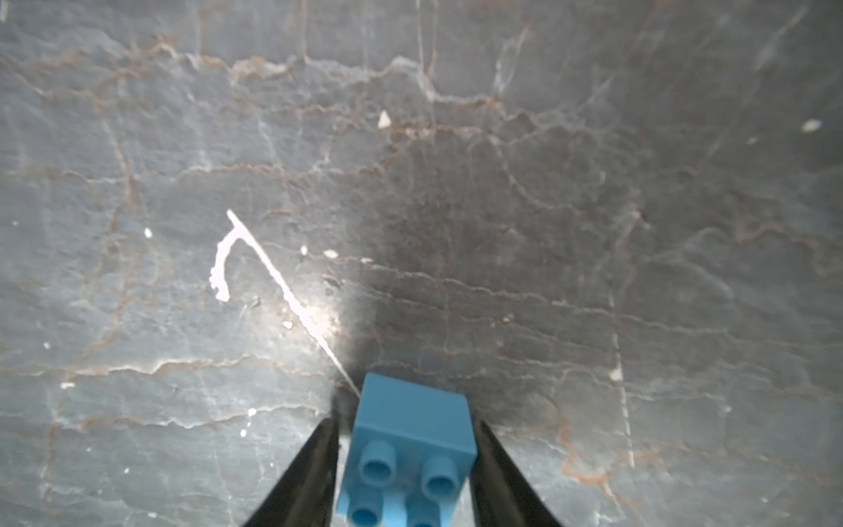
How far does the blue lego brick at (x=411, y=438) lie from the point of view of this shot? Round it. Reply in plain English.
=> Its depth is about 3 inches.
